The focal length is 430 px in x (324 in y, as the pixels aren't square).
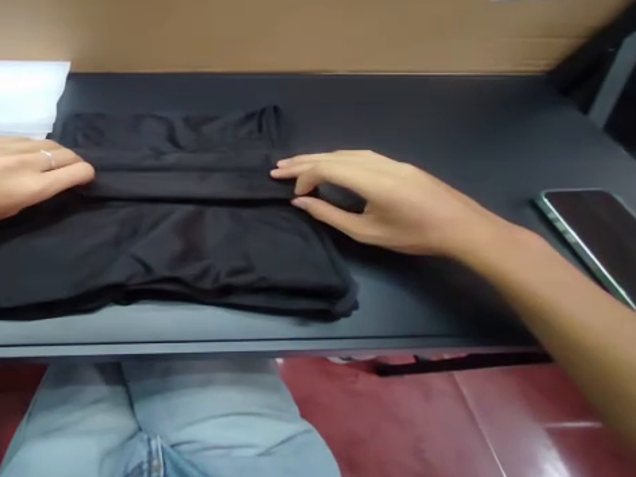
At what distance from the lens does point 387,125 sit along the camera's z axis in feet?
2.12

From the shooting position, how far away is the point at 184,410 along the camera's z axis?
40.3cm

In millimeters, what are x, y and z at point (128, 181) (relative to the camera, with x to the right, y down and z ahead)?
(-152, -58, 338)

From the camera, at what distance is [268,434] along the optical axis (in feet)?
1.37

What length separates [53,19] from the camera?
0.36 meters

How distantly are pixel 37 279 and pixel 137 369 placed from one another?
205mm

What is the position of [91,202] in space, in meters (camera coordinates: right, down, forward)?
(-0.175, -0.032, 0.316)

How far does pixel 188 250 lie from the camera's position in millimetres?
324

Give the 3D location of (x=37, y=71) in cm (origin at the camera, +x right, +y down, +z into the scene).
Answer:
(-28.1, -22.8, 36.2)

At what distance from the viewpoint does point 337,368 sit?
1.19 metres

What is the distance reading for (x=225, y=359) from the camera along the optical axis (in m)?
0.42

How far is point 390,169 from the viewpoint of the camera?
1.153 ft

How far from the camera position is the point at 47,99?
1.160 ft
